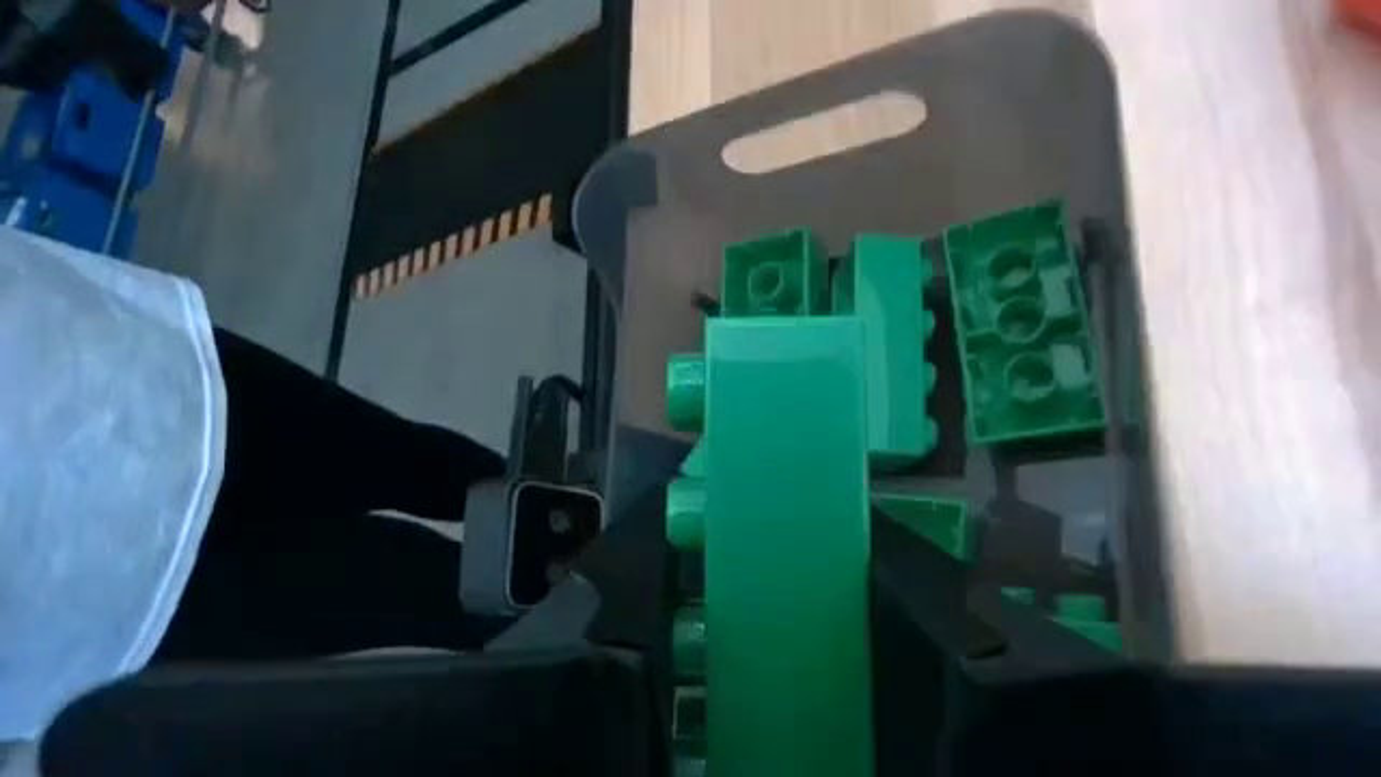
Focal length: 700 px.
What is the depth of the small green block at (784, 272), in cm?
20.9
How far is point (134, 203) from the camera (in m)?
2.462
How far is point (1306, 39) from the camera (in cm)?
18.7
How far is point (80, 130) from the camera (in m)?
2.309
